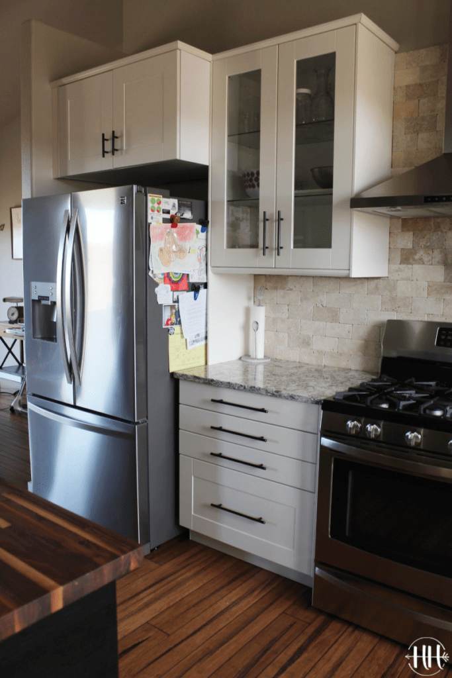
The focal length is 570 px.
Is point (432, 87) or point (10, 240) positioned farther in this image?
point (10, 240)

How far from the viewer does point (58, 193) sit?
3.41m

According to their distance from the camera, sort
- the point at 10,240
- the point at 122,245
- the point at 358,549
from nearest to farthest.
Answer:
the point at 358,549 → the point at 122,245 → the point at 10,240

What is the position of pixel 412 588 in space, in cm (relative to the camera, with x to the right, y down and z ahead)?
(67, 90, 205)

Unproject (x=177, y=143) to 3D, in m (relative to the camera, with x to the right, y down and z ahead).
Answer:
(-0.23, -0.92, 2.67)

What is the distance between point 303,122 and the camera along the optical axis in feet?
8.27

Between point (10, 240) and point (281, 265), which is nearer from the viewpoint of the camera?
point (281, 265)

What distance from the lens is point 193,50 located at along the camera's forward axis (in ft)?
8.80

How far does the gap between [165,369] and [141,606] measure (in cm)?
105

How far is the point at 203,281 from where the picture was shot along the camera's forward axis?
2906 millimetres

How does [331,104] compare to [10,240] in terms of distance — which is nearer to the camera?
[331,104]

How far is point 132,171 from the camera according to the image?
10.2ft

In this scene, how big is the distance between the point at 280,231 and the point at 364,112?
608mm

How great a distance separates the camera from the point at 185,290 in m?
2.80

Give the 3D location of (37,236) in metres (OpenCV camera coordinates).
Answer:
(-1.00, -0.54, 3.03)

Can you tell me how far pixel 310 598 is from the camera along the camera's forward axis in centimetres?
242

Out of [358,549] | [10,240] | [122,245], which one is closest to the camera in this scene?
[358,549]

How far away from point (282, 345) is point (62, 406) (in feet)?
4.02

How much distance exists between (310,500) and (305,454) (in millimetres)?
189

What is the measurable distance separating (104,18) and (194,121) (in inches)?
70.5

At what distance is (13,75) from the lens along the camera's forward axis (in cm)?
550

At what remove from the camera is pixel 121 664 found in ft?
6.59

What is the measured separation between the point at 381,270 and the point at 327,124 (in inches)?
27.9
